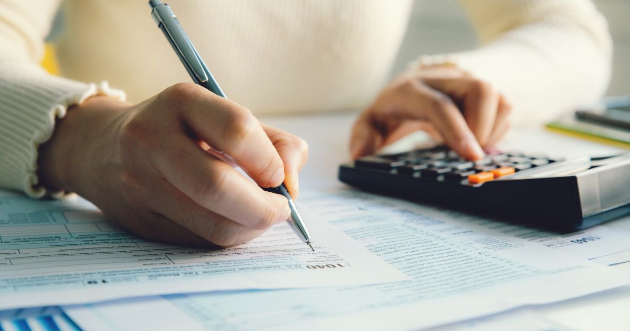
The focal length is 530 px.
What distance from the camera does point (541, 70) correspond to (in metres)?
0.70

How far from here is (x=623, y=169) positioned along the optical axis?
345mm

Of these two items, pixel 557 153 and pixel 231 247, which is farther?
pixel 557 153

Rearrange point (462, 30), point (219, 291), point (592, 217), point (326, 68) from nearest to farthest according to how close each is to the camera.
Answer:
1. point (219, 291)
2. point (592, 217)
3. point (326, 68)
4. point (462, 30)

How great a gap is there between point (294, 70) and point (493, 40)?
34cm

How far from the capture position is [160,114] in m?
0.26

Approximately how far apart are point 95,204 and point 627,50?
154 centimetres

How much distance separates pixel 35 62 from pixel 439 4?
1124 millimetres

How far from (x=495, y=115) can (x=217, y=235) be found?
34 centimetres

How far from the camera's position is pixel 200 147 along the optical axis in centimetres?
25

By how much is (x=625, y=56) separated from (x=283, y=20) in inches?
47.7

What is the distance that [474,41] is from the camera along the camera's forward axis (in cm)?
151

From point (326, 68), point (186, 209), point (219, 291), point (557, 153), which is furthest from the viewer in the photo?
point (326, 68)

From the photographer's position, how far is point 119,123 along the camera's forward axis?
292 millimetres

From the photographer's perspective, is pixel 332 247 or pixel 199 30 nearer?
pixel 332 247

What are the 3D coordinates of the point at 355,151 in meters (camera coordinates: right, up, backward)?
(0.04, 0.01, -0.51)

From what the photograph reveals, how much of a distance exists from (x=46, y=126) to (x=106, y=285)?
18 centimetres

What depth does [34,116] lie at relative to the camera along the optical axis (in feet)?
1.19

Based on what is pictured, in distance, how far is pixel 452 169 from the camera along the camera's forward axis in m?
0.39

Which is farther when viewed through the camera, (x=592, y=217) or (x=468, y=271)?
(x=592, y=217)

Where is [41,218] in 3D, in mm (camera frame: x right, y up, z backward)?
(-167, -33, -323)

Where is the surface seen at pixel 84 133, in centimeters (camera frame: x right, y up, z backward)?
(-14, 2, -33)

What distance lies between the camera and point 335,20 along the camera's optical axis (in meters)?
0.68
